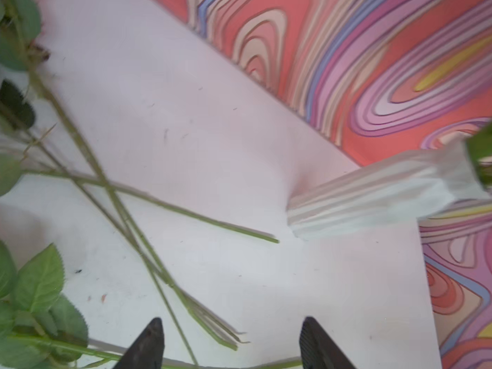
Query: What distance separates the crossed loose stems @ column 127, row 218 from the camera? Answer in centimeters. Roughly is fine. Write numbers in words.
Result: twenty-seven centimetres
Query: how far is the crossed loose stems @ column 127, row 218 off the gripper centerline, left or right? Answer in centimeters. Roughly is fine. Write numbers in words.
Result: left: twelve centimetres
